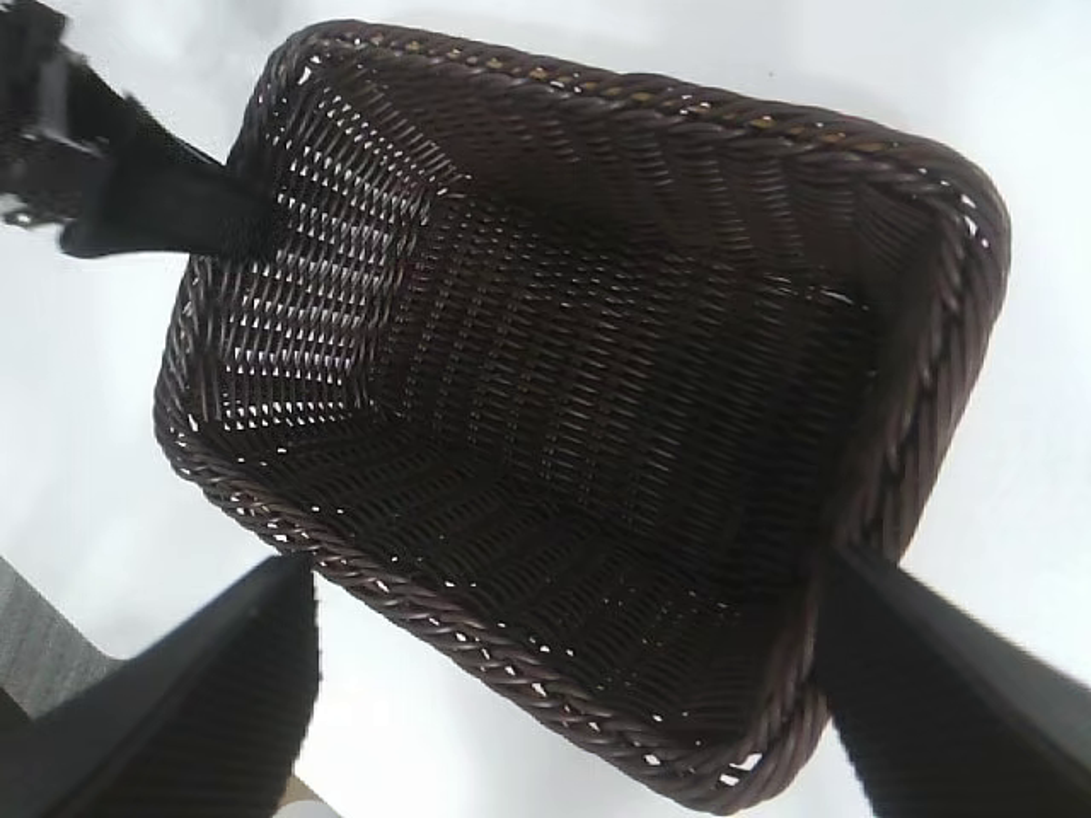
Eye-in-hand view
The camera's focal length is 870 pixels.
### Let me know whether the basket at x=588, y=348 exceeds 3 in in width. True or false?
True

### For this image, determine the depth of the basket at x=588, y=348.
Roughly 373 mm

